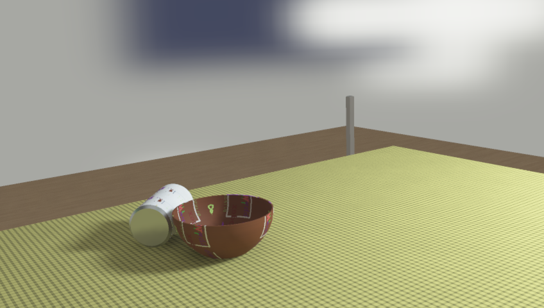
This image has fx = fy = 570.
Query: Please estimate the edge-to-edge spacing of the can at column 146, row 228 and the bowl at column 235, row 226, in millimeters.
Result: 9 millimetres
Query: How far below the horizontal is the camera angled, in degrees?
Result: 12°
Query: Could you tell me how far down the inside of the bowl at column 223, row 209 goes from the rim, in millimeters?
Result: 54 millimetres
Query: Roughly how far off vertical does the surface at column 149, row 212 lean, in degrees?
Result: 0°
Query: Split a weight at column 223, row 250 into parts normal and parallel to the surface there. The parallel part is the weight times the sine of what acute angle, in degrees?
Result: 51°
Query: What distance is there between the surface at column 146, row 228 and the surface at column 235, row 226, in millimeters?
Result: 161 millimetres
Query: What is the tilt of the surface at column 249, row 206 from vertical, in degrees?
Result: 15°
